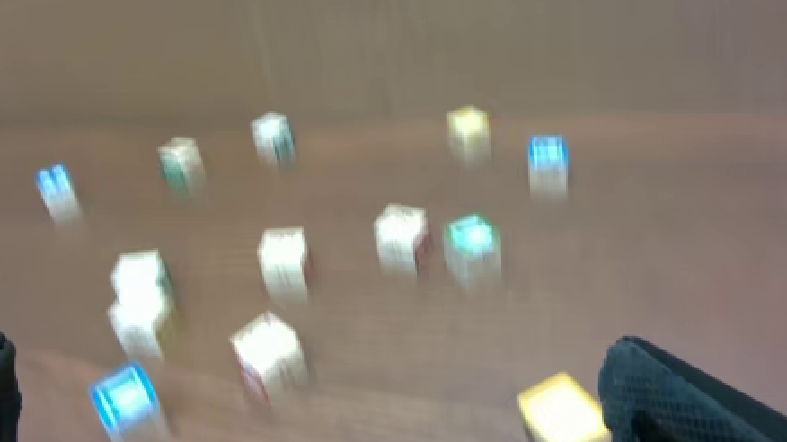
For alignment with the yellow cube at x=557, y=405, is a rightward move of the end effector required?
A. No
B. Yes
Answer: B
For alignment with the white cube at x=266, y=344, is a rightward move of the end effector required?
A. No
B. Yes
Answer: A
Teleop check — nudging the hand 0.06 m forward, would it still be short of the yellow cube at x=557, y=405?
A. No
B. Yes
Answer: B
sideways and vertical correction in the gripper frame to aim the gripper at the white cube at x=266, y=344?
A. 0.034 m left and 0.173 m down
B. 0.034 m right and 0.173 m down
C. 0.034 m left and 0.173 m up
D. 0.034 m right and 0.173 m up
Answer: A
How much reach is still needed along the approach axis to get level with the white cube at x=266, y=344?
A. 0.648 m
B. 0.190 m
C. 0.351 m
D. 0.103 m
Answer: B
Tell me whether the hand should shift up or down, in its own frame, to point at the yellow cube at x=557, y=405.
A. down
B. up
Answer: A
